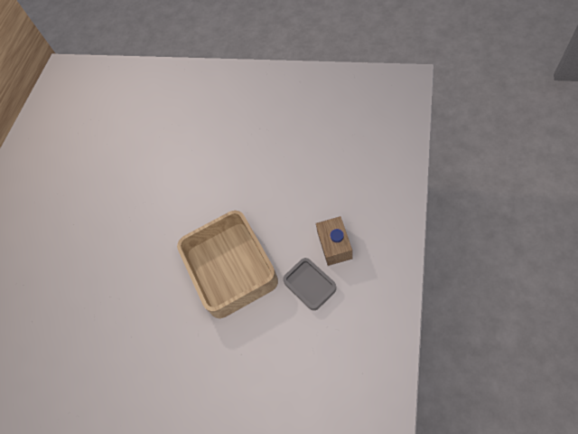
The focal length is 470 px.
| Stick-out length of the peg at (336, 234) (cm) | 0.9cm |
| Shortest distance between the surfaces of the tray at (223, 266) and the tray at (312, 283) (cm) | 1.2cm |
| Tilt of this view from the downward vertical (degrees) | 29 degrees |
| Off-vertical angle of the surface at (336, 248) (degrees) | 89 degrees |
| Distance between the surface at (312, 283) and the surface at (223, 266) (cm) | 18.3cm |
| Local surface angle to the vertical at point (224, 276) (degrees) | 90 degrees |
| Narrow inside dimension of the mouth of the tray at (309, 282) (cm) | 5.5cm |
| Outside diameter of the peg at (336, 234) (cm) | 2.6cm |
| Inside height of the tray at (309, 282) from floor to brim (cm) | 0.9cm |
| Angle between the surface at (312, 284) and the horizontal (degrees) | 0 degrees |
